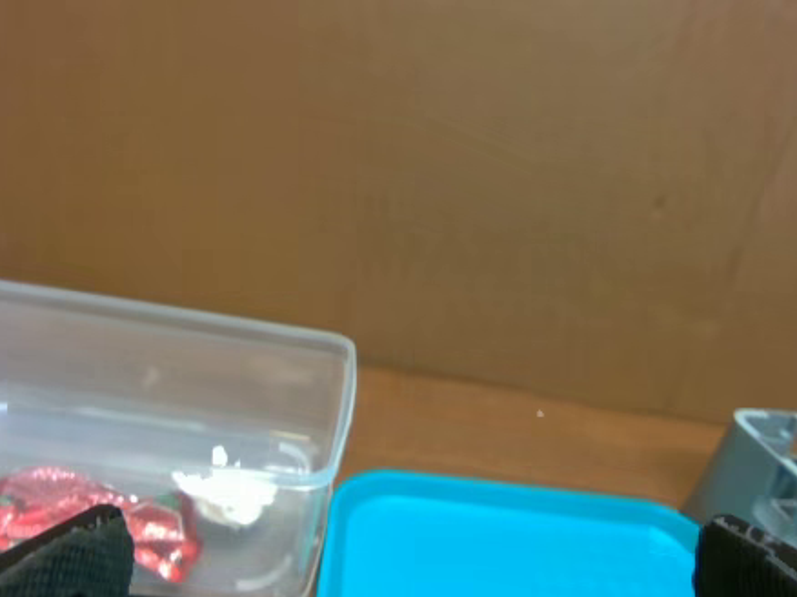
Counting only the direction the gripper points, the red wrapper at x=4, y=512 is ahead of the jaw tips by 0.185 m.
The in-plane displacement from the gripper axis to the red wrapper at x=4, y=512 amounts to 0.238 m to the left and 0.171 m down.
